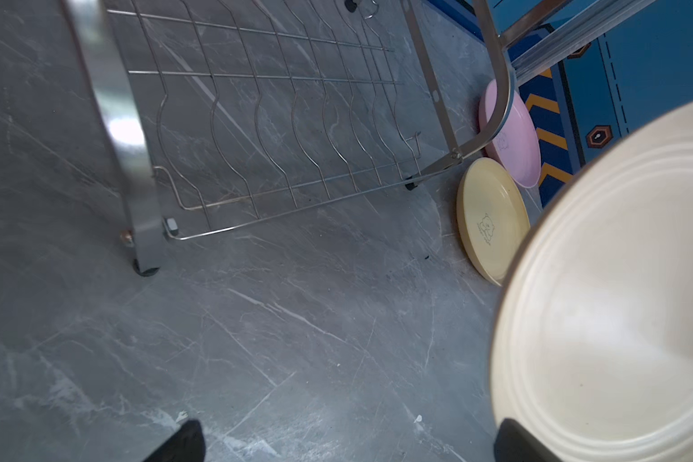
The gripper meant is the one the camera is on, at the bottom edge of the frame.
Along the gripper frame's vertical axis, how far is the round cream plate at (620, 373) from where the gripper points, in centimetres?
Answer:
You'd move 3.8 cm down.
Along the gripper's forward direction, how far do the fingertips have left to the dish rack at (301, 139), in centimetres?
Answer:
About 27.7 cm along the axis.
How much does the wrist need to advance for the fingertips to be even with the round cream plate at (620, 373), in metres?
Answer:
Approximately 0.061 m.
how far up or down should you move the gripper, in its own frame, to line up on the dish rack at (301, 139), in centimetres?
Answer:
You'd move 5.5 cm up.
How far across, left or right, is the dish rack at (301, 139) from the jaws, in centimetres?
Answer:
4.9 cm left, approximately.
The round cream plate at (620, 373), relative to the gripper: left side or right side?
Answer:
Right, I think.
